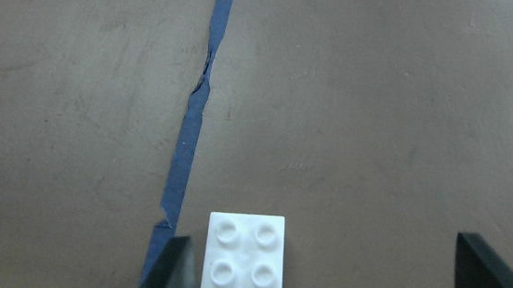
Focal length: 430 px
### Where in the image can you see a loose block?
(243, 257)

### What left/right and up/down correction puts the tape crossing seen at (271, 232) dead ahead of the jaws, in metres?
The camera can't see the tape crossing from here.

